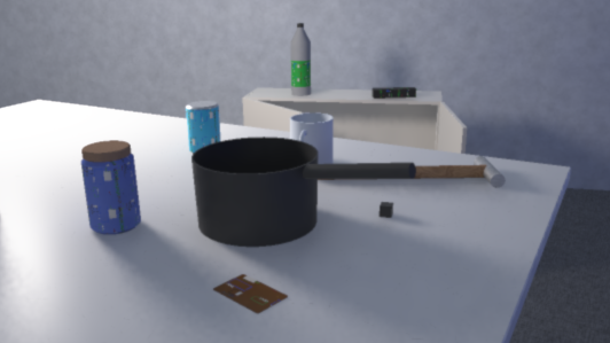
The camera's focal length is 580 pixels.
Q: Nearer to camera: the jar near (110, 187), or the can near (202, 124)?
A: the jar
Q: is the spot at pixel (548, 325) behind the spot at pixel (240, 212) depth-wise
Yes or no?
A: yes
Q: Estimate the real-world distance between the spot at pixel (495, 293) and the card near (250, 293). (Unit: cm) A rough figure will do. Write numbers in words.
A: thirty-one centimetres
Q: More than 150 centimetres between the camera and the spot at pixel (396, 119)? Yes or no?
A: yes
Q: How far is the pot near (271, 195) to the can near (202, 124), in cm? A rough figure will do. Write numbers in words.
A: forty-nine centimetres
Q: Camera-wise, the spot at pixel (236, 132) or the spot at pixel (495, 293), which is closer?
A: the spot at pixel (495, 293)
